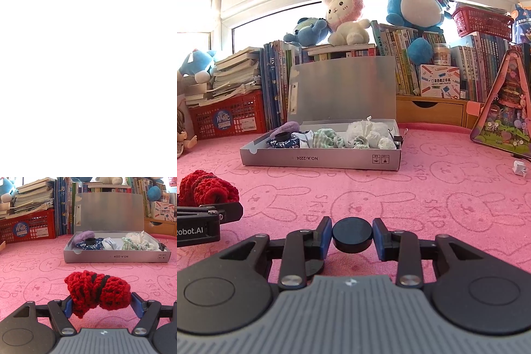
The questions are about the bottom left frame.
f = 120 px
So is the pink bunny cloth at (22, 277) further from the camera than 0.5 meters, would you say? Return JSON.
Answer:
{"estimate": false}
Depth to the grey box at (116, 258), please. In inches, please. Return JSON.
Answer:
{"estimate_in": 12.2}
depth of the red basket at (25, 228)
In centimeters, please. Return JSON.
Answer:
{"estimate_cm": 54.4}
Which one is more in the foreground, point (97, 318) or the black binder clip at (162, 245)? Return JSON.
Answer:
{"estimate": "point (97, 318)"}
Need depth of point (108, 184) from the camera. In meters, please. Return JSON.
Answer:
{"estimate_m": 0.514}
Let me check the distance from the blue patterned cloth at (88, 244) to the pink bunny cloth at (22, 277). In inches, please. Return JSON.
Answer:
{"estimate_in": 8.1}
